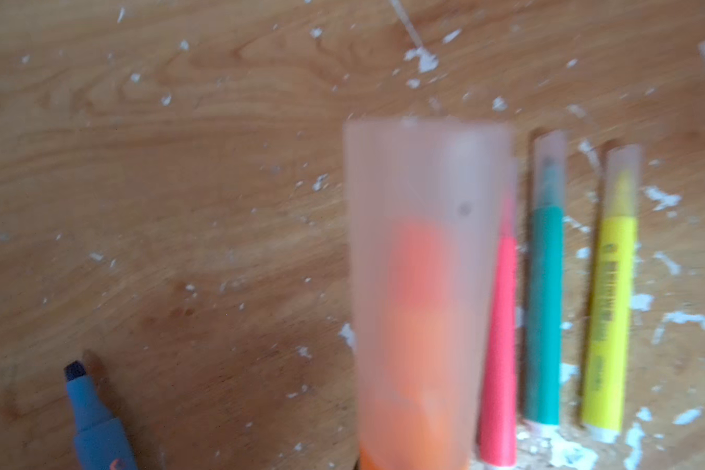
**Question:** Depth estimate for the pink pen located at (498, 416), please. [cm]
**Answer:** 15 cm.

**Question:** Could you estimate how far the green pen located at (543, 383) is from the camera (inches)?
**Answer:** 6 in.

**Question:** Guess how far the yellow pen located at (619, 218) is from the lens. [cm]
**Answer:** 17 cm.

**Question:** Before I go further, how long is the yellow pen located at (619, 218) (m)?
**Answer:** 0.13 m.

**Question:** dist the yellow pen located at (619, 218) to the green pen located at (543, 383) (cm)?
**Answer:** 8 cm.

